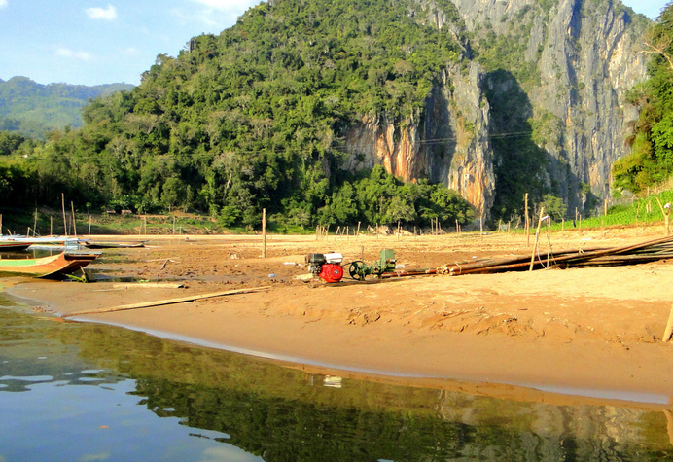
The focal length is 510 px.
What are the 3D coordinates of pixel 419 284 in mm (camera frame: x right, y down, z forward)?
(1766, 1137, 10802)

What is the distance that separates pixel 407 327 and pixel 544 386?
2.46 metres

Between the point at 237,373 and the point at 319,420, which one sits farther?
the point at 237,373

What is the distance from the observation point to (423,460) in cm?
429

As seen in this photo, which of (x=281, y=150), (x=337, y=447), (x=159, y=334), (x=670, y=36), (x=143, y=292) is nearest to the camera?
(x=337, y=447)

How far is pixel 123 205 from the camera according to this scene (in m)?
54.9

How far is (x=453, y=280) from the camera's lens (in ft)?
36.4

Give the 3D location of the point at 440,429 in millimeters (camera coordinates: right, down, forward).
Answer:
(1001, 1918, 4892)

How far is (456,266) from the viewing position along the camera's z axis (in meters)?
12.3

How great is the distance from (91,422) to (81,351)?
3159 mm

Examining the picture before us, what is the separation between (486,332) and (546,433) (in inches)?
106

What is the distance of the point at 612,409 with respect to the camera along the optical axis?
17.3ft

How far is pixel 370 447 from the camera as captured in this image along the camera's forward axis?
452 centimetres

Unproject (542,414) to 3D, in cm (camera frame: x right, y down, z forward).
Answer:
(211, 189, 520)

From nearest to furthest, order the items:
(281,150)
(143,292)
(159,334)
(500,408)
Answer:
(500,408)
(159,334)
(143,292)
(281,150)

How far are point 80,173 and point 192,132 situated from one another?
582 inches

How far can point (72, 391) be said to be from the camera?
6.08m

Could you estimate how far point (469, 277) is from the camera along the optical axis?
451 inches

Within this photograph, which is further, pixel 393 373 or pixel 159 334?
pixel 159 334

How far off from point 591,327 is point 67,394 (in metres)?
6.86

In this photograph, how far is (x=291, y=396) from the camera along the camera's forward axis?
5.84 m

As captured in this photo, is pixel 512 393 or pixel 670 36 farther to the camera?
pixel 670 36

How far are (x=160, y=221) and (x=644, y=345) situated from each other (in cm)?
5244
